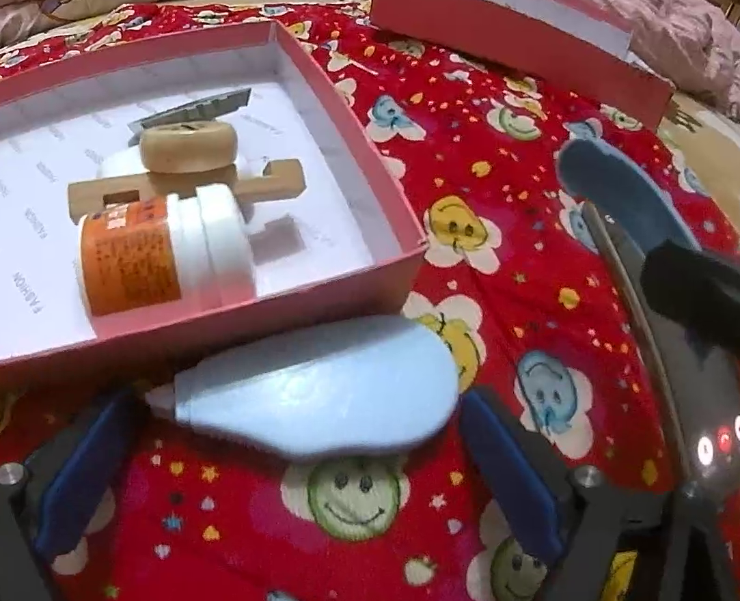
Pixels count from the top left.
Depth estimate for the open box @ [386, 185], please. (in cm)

12.7 cm

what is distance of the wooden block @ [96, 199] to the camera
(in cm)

9.8 cm

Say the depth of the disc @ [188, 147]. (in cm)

10.8 cm

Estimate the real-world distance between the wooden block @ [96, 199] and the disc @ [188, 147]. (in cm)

3.1 cm

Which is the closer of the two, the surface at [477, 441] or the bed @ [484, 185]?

The surface at [477, 441]

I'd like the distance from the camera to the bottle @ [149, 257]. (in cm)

8.5 cm

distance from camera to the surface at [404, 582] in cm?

9.2 cm

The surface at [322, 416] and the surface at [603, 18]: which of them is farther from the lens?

The surface at [603, 18]

